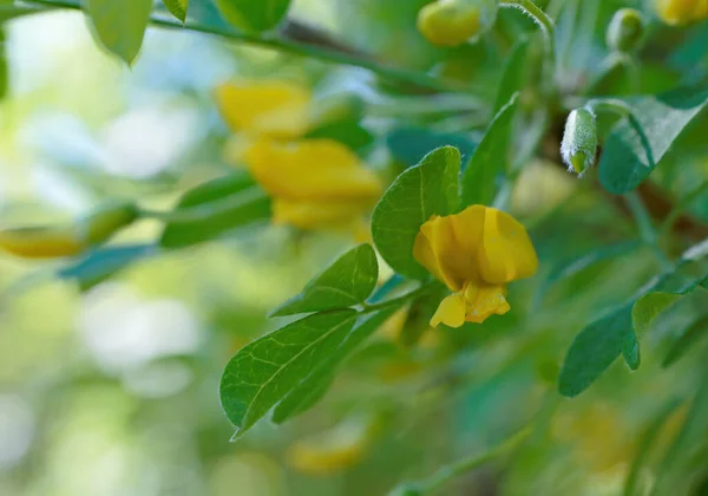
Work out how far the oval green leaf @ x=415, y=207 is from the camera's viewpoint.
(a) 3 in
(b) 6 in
(b)
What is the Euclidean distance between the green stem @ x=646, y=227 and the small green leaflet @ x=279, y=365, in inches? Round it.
3 in
